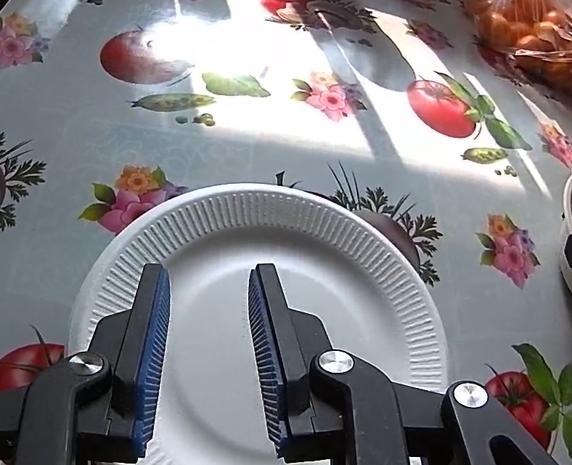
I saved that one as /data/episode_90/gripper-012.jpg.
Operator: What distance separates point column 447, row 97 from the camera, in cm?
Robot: It's 36.5 centimeters away.
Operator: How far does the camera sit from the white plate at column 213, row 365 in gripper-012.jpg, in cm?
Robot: Maybe 20.1 centimeters.
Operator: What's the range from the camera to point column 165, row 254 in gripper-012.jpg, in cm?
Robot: I'd say 20.2 centimeters.
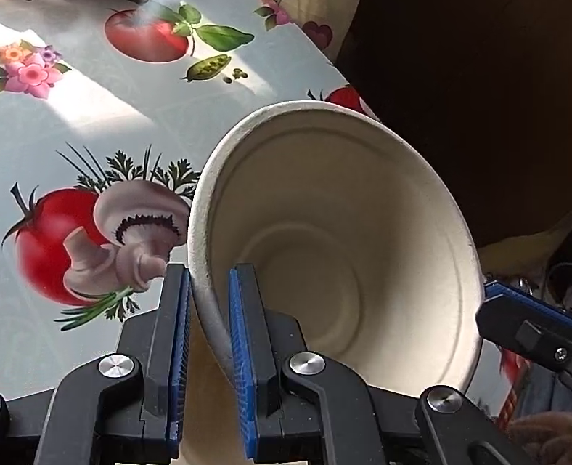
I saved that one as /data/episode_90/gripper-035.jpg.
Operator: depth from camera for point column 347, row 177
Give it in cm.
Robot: The depth is 19.1 centimeters.
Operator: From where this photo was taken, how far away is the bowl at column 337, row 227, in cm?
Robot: I'd estimate 20.0 centimeters.
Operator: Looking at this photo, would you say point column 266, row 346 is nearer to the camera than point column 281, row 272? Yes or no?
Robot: yes
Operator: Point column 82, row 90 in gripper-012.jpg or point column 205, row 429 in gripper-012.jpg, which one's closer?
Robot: Closer: point column 205, row 429 in gripper-012.jpg
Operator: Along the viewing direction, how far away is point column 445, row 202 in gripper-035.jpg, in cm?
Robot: That's 18.9 centimeters.
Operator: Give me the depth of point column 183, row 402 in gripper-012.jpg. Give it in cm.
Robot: Estimated at 18.8 centimeters.
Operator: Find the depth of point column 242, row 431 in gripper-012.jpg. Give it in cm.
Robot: Depth: 19.0 centimeters.
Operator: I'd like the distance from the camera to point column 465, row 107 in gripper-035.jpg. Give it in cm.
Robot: I'd say 91.6 centimeters.
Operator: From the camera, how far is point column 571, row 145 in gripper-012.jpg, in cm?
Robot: 38.7 centimeters or so.
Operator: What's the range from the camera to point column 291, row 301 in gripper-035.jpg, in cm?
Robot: Looks like 18.7 centimeters.
